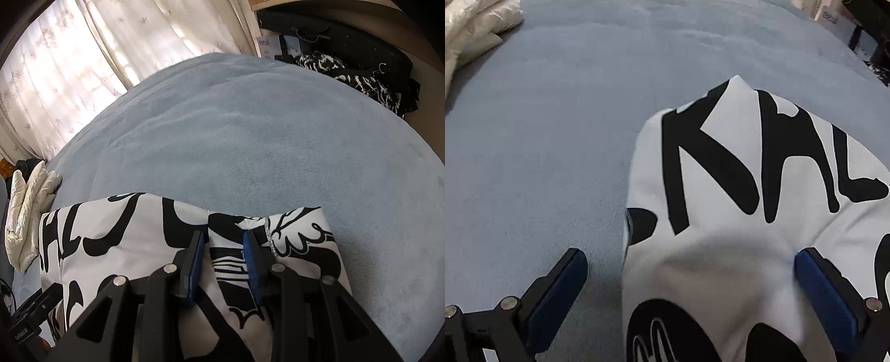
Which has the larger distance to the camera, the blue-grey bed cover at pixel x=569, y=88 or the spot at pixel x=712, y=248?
That would be the blue-grey bed cover at pixel x=569, y=88.

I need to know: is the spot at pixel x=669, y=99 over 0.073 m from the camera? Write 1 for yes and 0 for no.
1

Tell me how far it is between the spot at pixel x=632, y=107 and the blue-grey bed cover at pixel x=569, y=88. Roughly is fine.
Around 0.06 m, point to point.

